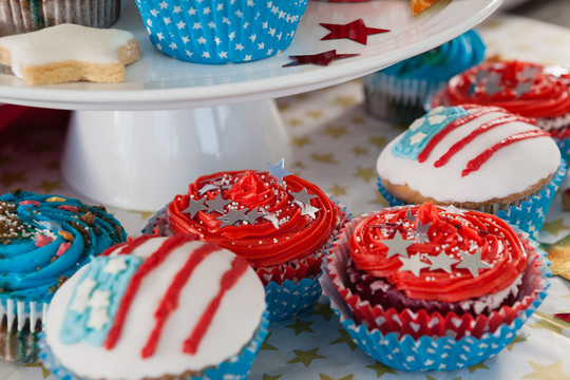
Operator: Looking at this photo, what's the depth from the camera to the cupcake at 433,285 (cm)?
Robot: Depth: 32.0 cm.
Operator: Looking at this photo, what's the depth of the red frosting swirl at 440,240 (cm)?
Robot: Depth: 33.8 cm.
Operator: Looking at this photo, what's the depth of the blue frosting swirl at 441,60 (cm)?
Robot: Depth: 48.5 cm.
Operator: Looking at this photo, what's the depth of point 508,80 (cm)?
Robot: Depth: 46.0 cm.
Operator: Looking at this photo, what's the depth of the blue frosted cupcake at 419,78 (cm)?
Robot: Depth: 48.7 cm.
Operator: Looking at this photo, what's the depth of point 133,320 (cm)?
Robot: Depth: 29.7 cm.
